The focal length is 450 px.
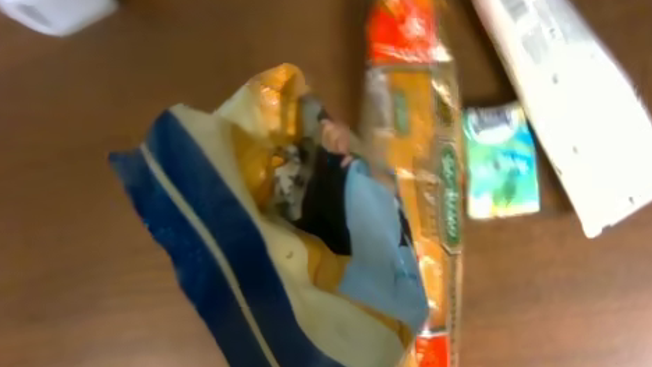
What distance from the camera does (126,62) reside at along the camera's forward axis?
45.2 centimetres

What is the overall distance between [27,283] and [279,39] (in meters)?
0.376

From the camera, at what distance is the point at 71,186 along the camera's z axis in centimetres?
47.3

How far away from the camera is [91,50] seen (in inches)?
18.37

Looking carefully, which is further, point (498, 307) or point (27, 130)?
point (27, 130)

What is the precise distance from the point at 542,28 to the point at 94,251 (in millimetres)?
445

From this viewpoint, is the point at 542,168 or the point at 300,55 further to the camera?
the point at 300,55

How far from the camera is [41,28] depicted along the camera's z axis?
0.462m

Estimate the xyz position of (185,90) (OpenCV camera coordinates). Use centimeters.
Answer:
(-12.9, -8.6, 42.8)

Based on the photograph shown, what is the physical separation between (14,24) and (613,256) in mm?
613

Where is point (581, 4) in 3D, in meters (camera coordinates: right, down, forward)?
(0.183, -0.127, 0.317)

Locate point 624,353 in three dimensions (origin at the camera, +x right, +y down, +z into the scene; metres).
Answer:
(0.211, 0.120, 0.303)

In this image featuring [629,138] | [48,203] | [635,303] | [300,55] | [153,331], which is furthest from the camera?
[48,203]

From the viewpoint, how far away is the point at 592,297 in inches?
12.24

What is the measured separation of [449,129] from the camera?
11.22 inches

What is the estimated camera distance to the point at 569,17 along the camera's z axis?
0.282 metres

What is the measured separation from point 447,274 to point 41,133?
17.42 inches

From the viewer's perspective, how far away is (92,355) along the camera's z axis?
461 millimetres

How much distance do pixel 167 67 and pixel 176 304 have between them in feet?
0.733

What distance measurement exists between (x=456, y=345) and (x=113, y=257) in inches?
13.36

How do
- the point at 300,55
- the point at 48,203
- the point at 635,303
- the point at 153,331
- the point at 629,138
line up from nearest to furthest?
the point at 629,138, the point at 635,303, the point at 300,55, the point at 153,331, the point at 48,203

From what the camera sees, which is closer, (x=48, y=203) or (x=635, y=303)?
(x=635, y=303)

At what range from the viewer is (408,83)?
285 millimetres
